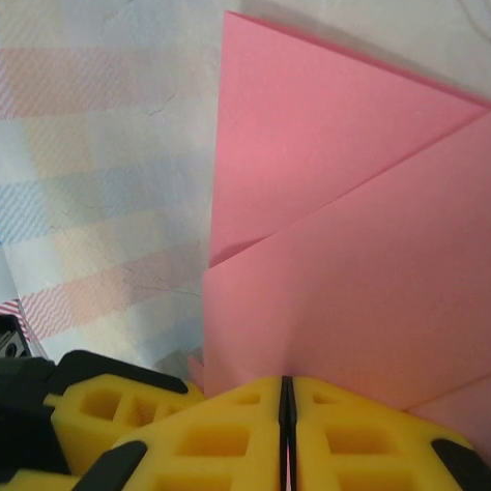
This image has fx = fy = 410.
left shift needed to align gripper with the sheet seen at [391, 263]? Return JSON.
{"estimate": false}

